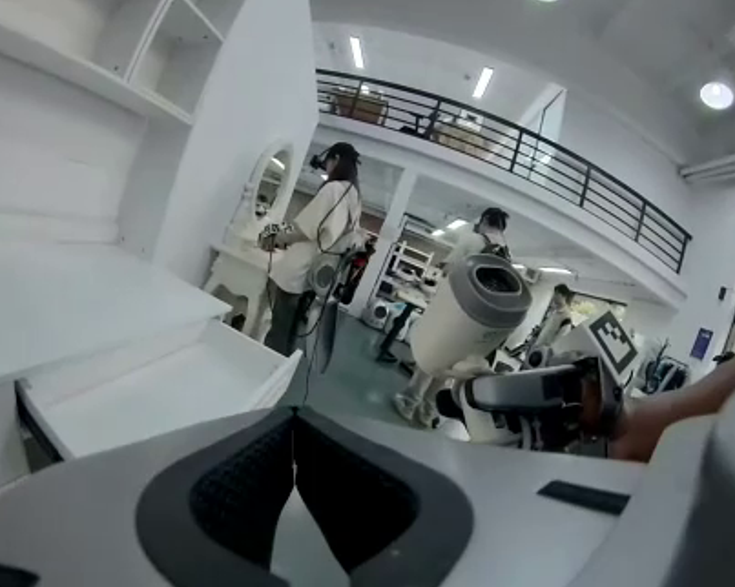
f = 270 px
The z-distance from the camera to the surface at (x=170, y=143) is 68.8 cm.
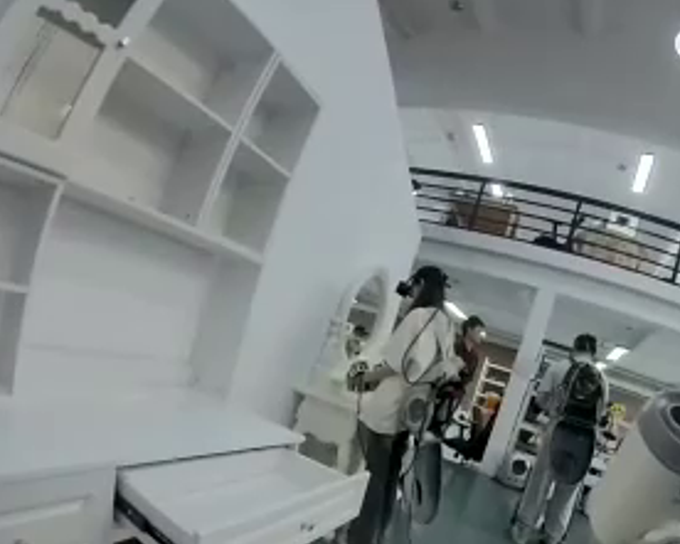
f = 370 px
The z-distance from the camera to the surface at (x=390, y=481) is 162.9 cm.
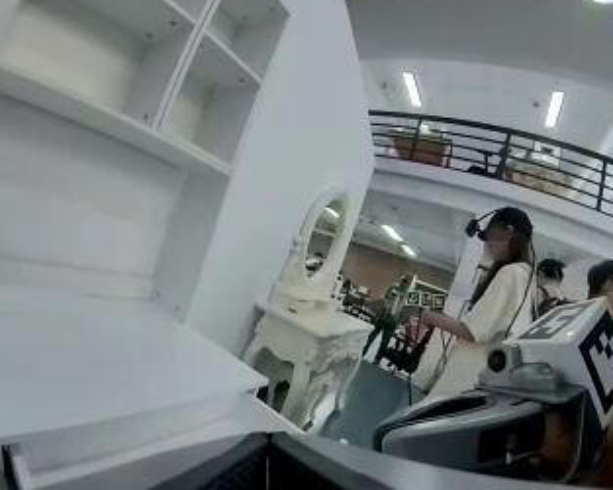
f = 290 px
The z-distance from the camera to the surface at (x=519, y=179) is 369.6 cm.
